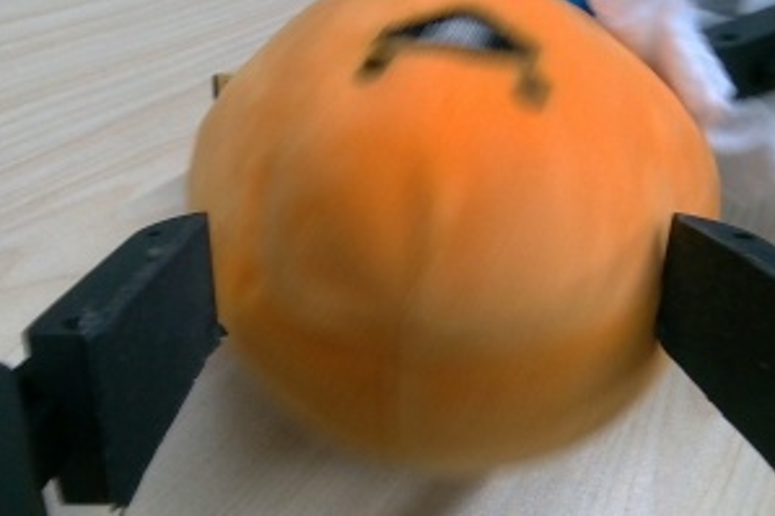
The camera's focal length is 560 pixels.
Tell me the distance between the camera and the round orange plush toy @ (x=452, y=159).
Approximately 0.093m.
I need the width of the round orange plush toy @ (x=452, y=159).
0.090m or so.
